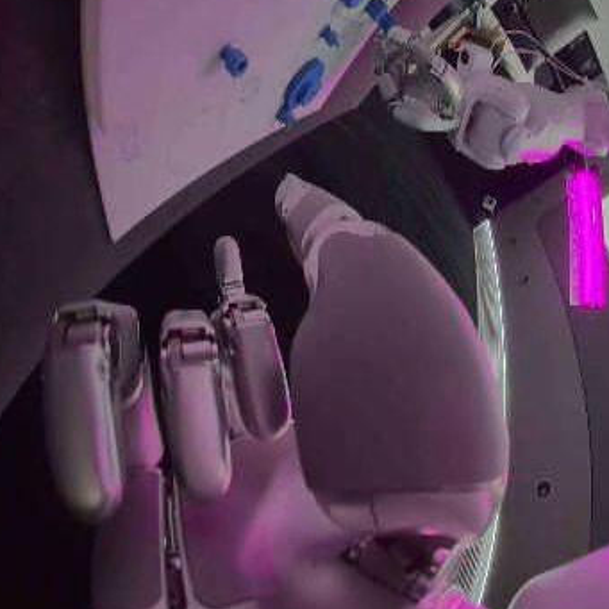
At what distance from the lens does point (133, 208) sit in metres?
0.160

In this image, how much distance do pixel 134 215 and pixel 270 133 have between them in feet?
0.743

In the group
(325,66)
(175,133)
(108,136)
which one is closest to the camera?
(108,136)

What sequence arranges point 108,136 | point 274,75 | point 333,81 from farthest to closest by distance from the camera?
1. point 333,81
2. point 274,75
3. point 108,136

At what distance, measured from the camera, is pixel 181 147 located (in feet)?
0.527

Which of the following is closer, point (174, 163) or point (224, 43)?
point (224, 43)

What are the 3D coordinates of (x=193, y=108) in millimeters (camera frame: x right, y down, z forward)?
(-78, -111, 136)

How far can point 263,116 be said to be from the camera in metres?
0.245

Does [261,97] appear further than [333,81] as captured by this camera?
No

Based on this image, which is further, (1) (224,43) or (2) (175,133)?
(2) (175,133)

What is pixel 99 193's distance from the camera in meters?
0.121

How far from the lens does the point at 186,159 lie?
0.598ft

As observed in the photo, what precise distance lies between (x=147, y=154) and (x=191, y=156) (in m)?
0.060

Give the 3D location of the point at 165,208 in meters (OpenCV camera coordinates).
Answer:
(-0.151, -0.082, 0.224)

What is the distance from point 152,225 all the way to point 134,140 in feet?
0.439

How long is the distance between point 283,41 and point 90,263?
22.9 centimetres

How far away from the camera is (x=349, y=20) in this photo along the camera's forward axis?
0.189 m

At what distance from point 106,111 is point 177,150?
87 millimetres

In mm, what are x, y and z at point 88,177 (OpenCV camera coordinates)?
(-135, -62, 104)

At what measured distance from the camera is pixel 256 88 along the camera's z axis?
0.594 ft

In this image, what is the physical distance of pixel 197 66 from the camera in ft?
0.353

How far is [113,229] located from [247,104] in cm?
15.2

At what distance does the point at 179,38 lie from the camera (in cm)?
8.2
